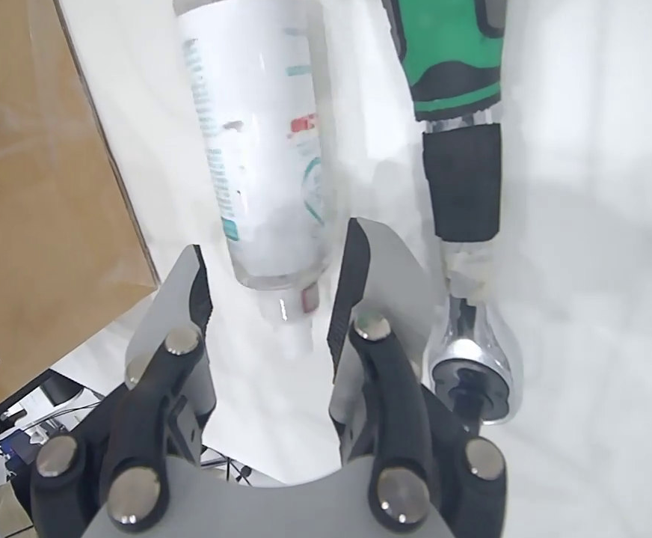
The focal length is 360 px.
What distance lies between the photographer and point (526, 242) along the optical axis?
121 millimetres

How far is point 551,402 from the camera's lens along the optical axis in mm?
152

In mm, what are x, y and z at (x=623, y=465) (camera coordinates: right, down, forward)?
(117, 78, 153)

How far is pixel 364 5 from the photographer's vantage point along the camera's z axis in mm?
100

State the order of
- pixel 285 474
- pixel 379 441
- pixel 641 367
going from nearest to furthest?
pixel 379 441, pixel 641 367, pixel 285 474

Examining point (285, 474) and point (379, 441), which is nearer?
point (379, 441)

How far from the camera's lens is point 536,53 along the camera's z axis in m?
0.090

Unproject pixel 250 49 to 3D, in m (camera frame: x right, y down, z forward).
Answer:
(-0.020, -0.057, 0.088)

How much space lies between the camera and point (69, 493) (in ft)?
0.197

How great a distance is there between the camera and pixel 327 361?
208mm

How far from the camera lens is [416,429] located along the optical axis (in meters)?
0.072

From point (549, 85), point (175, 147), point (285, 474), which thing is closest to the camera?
point (549, 85)

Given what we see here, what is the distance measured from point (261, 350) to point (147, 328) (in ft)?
0.496

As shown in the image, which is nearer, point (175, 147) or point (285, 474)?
point (175, 147)

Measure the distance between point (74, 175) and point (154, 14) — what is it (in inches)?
3.95

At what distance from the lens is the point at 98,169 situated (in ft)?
0.626

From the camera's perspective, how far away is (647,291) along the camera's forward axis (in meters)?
0.112

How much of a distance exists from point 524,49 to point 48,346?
24.7cm

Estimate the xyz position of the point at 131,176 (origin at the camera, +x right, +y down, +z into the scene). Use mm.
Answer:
(-115, -53, 198)

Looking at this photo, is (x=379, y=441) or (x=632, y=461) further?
(x=632, y=461)

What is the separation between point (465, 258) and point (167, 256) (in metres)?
0.182

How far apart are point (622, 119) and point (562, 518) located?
0.189 m

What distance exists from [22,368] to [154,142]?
13.7 centimetres
